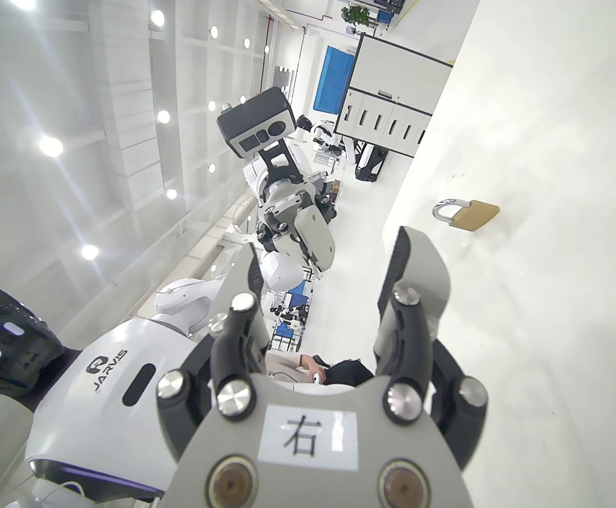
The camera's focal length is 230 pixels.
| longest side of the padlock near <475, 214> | 6.4 centimeters |
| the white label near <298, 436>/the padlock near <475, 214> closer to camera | the white label |
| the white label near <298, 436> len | 2.2 centimeters |
